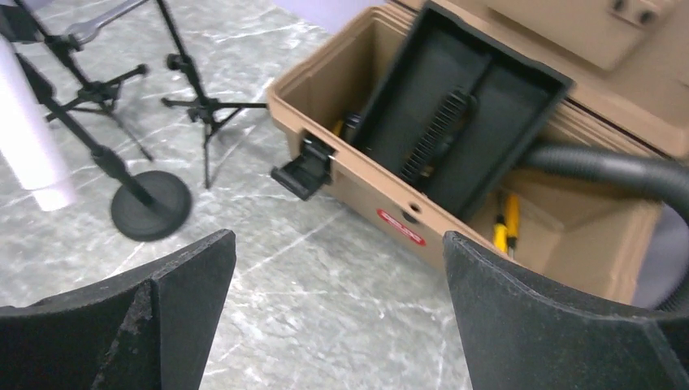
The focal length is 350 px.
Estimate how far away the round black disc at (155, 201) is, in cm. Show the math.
Actual size: about 10.6 cm
Edges: (123, 234), (178, 179)
Size in the image = sqrt((178 - 123)^2 + (234 - 179)^2) = 78 px
Distance = focal length * actual size / size in the image = 350 * 10.6 / 78 = 47.6 cm
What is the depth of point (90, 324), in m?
0.07
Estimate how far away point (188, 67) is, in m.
0.45
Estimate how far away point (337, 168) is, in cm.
39.6
